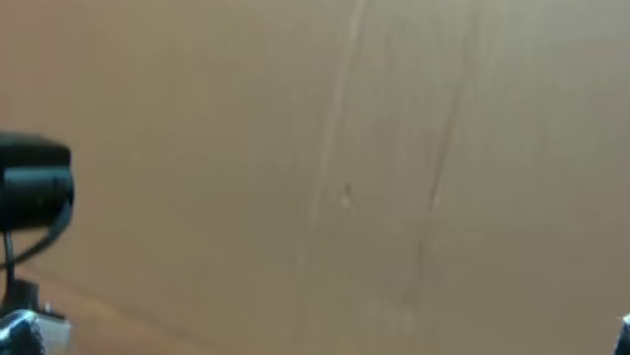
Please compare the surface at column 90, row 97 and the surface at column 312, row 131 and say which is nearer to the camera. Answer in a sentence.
Comparing how far the surface at column 90, row 97 and the surface at column 312, row 131 are from the camera, the nearer is the surface at column 312, row 131.
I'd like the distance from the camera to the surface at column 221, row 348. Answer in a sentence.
The camera's distance to the surface at column 221, row 348 comes out to 76.9 centimetres.
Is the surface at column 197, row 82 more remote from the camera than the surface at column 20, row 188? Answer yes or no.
yes
